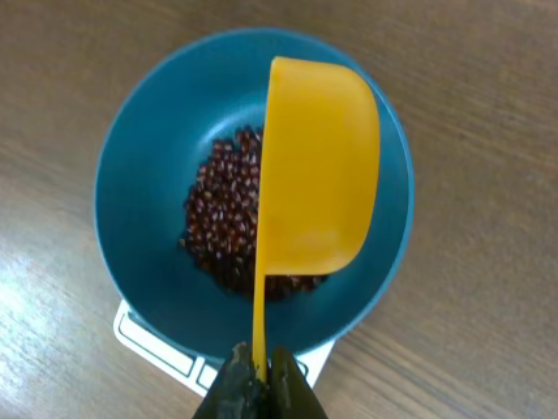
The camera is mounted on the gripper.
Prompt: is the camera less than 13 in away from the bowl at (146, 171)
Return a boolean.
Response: True

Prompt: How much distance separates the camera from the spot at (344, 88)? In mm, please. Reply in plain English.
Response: Measured from the camera, the spot at (344, 88) is 108 mm away.

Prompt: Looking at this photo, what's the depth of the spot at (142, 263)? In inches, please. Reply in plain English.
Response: In camera coordinates, the spot at (142, 263) has a depth of 9.7 in.

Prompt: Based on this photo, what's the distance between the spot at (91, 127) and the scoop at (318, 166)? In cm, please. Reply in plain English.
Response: The real-world distance between the spot at (91, 127) and the scoop at (318, 166) is approximately 31.4 cm.

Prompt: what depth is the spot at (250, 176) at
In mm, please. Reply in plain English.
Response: The depth of the spot at (250, 176) is 273 mm.

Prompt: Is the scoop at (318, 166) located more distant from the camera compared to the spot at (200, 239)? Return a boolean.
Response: False

